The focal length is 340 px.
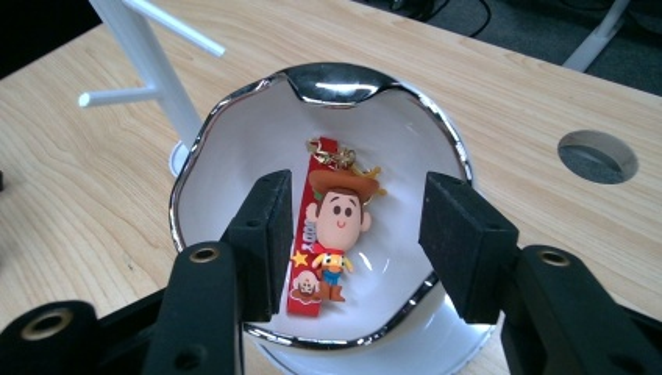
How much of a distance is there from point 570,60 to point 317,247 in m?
1.402

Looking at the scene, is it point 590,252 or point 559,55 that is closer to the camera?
point 590,252

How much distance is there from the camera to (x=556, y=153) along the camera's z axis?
0.812 feet

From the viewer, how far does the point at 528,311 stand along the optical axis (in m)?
0.065

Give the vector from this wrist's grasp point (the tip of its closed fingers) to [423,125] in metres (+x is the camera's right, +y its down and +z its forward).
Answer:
(0.033, -0.034, 0.039)

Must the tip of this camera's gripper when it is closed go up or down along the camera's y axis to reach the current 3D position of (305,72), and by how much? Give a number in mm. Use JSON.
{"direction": "up", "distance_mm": 55}

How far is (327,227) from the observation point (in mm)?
183

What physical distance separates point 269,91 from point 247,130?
0.029 metres

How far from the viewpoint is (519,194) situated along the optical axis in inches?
9.13

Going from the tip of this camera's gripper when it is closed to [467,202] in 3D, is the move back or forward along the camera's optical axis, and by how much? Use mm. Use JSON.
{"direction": "back", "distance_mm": 28}

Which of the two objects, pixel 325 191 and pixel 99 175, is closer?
pixel 325 191

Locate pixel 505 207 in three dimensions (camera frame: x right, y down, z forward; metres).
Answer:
(0.118, 0.013, 0.228)

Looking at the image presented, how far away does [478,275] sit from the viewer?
7.5 centimetres

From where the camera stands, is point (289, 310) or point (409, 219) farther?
point (409, 219)

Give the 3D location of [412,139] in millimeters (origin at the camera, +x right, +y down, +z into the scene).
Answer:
(41, -24, 170)

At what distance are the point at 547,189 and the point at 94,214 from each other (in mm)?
335

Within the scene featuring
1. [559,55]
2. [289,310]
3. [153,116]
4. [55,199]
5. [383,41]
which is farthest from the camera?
[559,55]

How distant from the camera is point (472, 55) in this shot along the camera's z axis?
31.8 cm

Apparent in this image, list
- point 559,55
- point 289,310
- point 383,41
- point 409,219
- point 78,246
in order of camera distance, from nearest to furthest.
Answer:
point 289,310 < point 409,219 < point 78,246 < point 383,41 < point 559,55

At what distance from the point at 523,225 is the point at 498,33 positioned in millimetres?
1430

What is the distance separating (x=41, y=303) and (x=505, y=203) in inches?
12.61

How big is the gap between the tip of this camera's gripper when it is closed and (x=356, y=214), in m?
0.073

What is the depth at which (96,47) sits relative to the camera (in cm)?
40.4

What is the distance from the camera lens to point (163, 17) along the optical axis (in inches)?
6.62

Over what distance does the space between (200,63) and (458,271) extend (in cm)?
35.9

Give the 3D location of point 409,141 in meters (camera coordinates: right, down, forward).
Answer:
(0.041, -0.023, 0.173)

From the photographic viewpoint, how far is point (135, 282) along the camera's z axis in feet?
0.748
